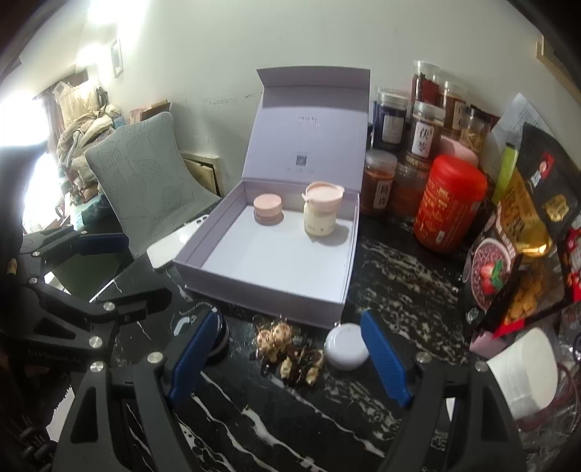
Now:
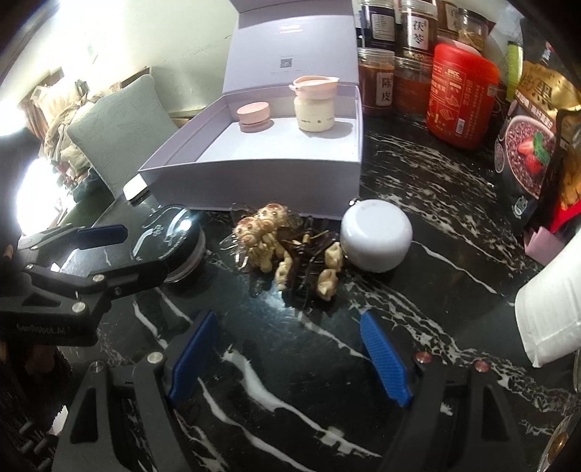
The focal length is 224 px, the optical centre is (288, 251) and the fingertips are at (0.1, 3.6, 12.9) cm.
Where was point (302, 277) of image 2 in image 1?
[297, 373]
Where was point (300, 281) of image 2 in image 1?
[296, 378]
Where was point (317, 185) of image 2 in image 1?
[313, 310]
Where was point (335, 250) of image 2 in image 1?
[319, 360]
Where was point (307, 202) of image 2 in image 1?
[304, 315]
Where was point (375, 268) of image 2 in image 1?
[343, 369]
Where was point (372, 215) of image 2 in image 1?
[345, 339]
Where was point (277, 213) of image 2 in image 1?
[286, 333]
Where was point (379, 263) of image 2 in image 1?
[346, 367]
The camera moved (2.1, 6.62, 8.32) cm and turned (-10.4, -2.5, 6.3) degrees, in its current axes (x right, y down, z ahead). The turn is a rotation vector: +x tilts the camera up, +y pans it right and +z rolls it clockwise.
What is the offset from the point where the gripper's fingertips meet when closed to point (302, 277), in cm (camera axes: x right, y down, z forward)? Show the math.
Same point in image 1: (297, 373)
Lens distortion: too large to triangulate
Estimated depth ~ 13.3 cm
Right of the camera = (x - centre x) * depth / focal length = (302 - 288) * 13.3 / 224 = 0.8 cm
Down from the camera = (y - centre y) * depth / focal length = (277 - 251) * 13.3 / 224 = 1.5 cm
Offset = (right, down, depth) - fingertips = (0.8, 1.5, 13.3) - (0.1, 3.6, 12.9) = (0.7, -2.1, 0.4) cm
Between the fingers? no
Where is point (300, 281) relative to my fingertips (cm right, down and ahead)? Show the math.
Same point in image 1: (296, 378)
Lens distortion: too large to triangulate
Estimated depth ~ 13.5 cm
Right of the camera = (x - centre x) * depth / focal length = (300 - 288) * 13.5 / 224 = 0.7 cm
Down from the camera = (y - centre y) * depth / focal length = (281 - 251) * 13.5 / 224 = 1.8 cm
Offset = (right, down, depth) - fingertips = (0.7, 1.8, 13.5) - (0.1, 3.6, 12.9) = (0.6, -1.8, 0.6) cm
Between the fingers? maybe
